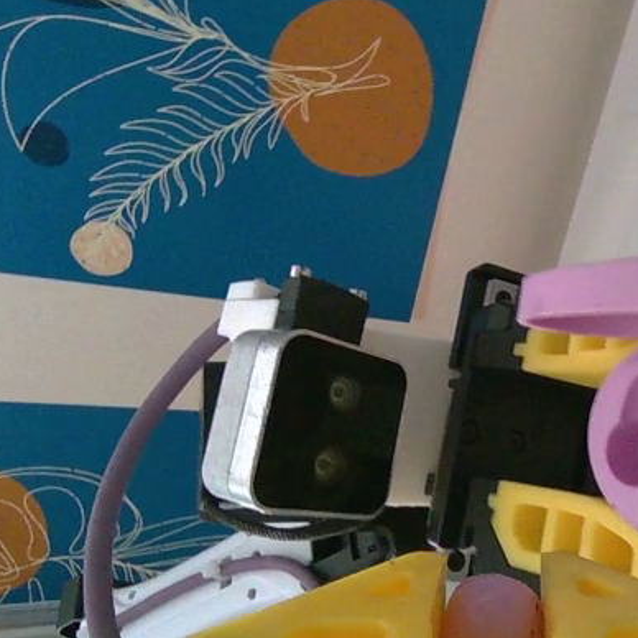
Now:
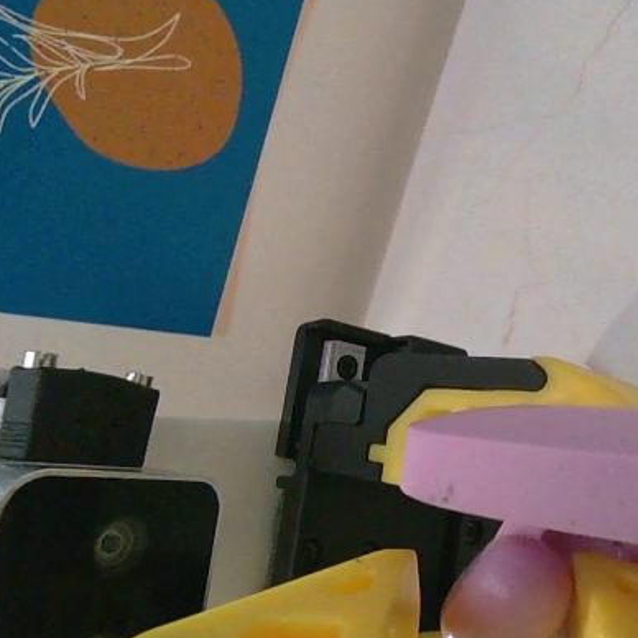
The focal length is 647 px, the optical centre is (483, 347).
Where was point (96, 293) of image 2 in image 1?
hidden
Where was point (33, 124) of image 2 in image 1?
[271, 146]
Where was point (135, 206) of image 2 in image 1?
[348, 208]
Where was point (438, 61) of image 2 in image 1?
[613, 48]
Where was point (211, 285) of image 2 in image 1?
[410, 275]
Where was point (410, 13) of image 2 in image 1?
[584, 6]
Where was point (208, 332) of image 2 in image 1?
[408, 318]
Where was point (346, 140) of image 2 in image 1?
[526, 134]
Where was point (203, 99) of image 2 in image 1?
[400, 110]
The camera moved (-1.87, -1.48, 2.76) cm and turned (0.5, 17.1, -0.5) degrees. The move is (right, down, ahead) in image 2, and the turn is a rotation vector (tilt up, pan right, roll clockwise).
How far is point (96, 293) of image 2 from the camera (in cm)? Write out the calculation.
Match in image 1: hidden, so can't triangulate
Depth ≈ 56.5 cm
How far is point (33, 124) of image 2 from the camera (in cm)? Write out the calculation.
Match in image 1: (271, 146)
Lens distortion: small
Corrected for the turn = (271, 146) rotated by (-0.5, -17.1, 0.5) degrees = (29, 117)
Shift in y = 117 − 124 = -7 px, too small to triangulate
Depth ≈ 49.3 cm
